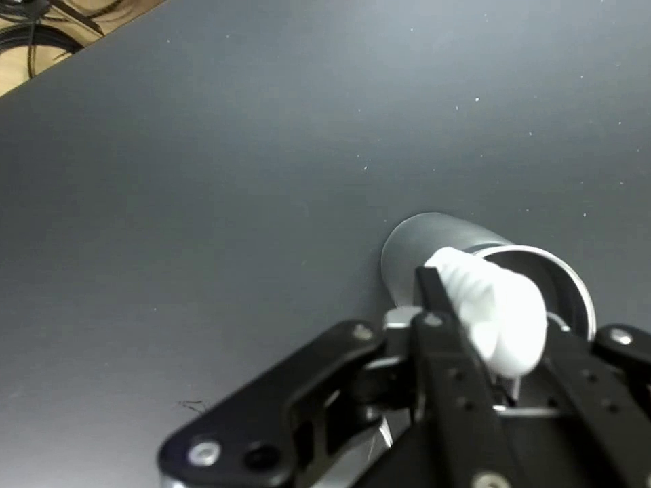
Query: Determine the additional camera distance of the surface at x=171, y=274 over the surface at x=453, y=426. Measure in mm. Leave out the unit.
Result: 404
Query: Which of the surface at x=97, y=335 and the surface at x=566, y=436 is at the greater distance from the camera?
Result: surface at x=97, y=335
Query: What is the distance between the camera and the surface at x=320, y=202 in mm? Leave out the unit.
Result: 472
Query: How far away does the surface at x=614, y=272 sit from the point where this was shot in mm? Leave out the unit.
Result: 470
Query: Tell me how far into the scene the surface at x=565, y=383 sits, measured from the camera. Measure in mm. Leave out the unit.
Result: 92
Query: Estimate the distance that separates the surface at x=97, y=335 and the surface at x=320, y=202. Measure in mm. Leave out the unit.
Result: 247
